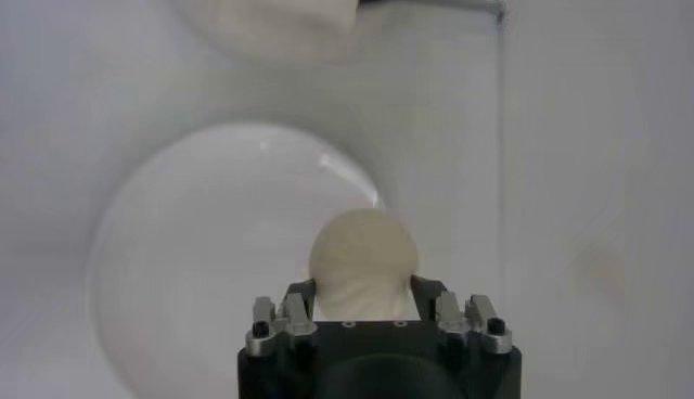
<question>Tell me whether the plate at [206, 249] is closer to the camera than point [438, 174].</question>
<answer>yes</answer>
